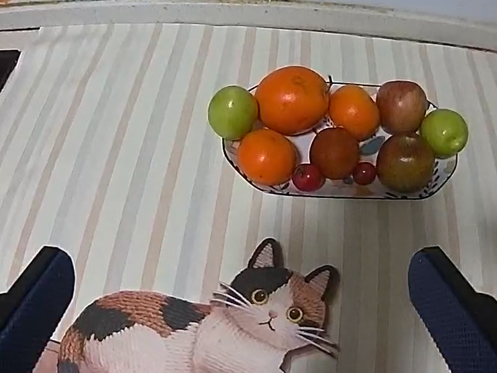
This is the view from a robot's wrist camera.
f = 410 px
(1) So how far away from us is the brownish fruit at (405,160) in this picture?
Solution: ~39.1 cm
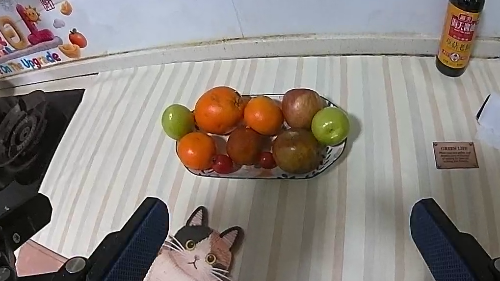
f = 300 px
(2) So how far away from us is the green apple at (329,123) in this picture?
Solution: ~40.8 cm
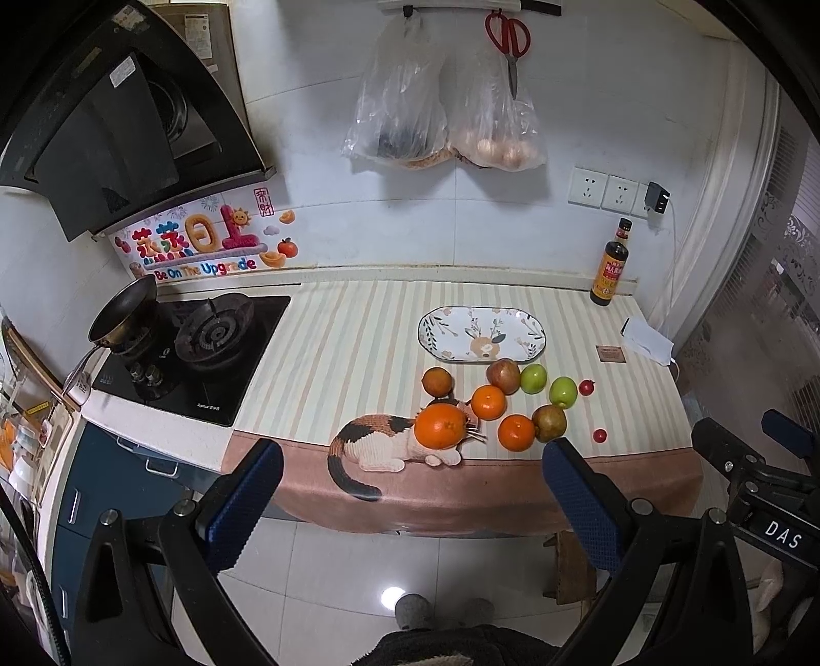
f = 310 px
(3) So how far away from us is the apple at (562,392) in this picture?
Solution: ~52.1 cm
